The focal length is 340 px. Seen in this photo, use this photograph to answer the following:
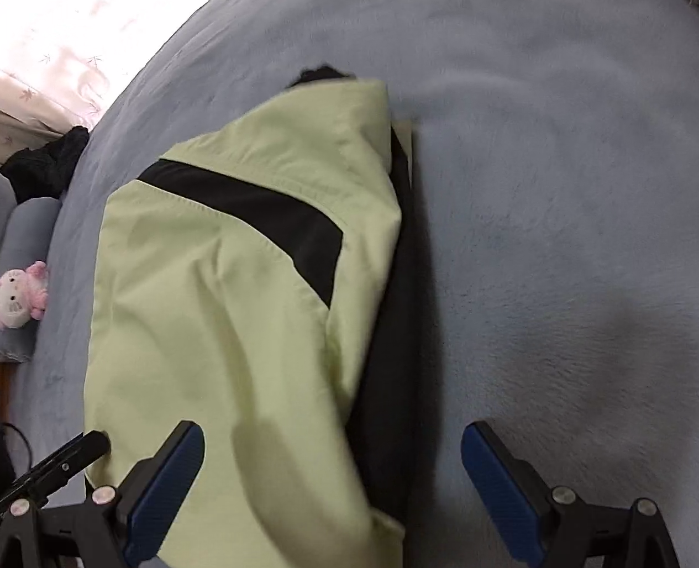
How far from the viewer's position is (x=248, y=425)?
126 millimetres

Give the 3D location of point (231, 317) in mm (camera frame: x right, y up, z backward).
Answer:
(-56, -15, -153)

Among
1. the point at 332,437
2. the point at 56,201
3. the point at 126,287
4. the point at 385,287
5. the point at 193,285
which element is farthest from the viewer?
the point at 56,201

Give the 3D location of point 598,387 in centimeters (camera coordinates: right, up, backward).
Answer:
(8.7, -3.2, -8.8)

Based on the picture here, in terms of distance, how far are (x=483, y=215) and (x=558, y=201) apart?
1.33 inches

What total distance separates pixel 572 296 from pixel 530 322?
2.0 cm

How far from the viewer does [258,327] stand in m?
0.144

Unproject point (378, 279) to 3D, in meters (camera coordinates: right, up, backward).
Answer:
(0.011, 0.002, -0.126)

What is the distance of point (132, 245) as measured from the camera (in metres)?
0.205

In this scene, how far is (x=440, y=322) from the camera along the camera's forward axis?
129 mm

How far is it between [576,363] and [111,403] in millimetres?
251

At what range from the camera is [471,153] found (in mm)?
144

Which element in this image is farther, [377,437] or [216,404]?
[216,404]

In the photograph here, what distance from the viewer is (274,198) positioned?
0.538 feet

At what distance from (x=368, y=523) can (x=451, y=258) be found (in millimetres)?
107

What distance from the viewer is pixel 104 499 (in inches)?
2.05

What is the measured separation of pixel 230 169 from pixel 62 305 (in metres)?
0.612

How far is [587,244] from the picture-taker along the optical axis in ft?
0.345

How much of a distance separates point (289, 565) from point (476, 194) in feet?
0.550

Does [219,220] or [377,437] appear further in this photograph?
[219,220]

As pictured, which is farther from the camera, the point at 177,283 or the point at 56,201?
the point at 56,201

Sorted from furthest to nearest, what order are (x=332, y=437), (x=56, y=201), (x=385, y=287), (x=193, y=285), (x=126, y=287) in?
1. (x=56, y=201)
2. (x=126, y=287)
3. (x=193, y=285)
4. (x=385, y=287)
5. (x=332, y=437)

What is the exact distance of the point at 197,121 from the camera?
325 mm
